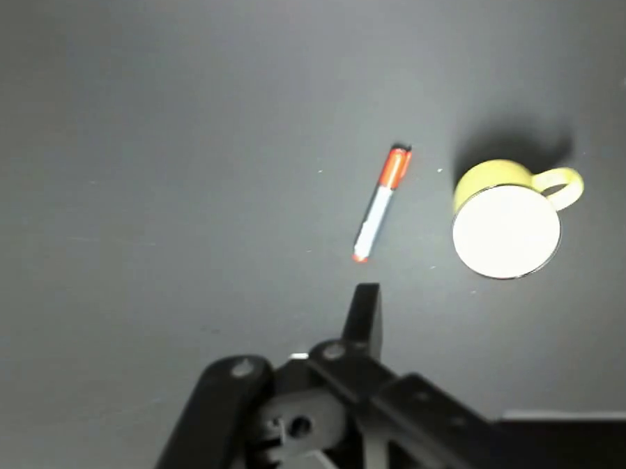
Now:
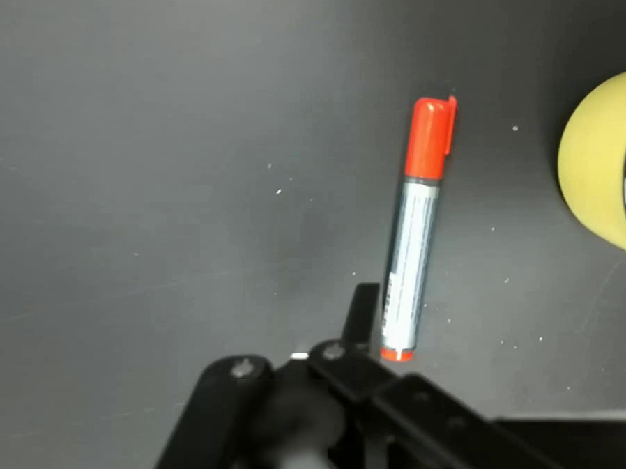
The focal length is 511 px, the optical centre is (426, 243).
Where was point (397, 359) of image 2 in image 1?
[359, 261]
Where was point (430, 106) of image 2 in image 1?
[398, 153]
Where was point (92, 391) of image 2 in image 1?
[216, 240]
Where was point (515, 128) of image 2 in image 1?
[439, 170]
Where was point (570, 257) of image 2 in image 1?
hidden
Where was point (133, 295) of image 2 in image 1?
[243, 203]
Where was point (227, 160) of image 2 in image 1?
[298, 154]
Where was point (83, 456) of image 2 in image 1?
[206, 267]
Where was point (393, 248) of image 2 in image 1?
[367, 214]
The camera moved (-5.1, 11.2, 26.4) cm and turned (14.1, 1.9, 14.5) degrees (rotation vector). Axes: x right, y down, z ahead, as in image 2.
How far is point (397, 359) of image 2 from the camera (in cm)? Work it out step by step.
Match in image 1: (359, 261)
Lens distortion: small
With the camera's turn undone = (359, 261) rotated by (-14.1, -1.9, -14.5) degrees = (362, 409)
Disparity in y = 409 - 359 = 50 px
Pixels from centre = 409 - 243 = 166 px
Depth = (focal length * move down - pixels from centre * move ahead) / disparity = (511 * 11.2 - 166 * 26.4) / 50 = (5723.2 - 4382.4) / 50 = 1340.8 / 50 = 26.8 cm
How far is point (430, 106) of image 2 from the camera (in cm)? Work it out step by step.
Match in image 1: (398, 153)
Lens distortion: small
With the camera's turn undone = (398, 153) rotated by (-14.1, -1.9, -14.5) degrees = (376, 290)
Disparity in y = 290 - 106 = 184 px
Pixels from centre = 290 - 243 = 47 px
Depth = (focal length * move down - pixels from centre * move ahead) / disparity = (511 * 11.2 - 47 * 26.4) / 184 = (5723.2 - 1240.8) / 184 = 4482.4 / 184 = 24.4 cm
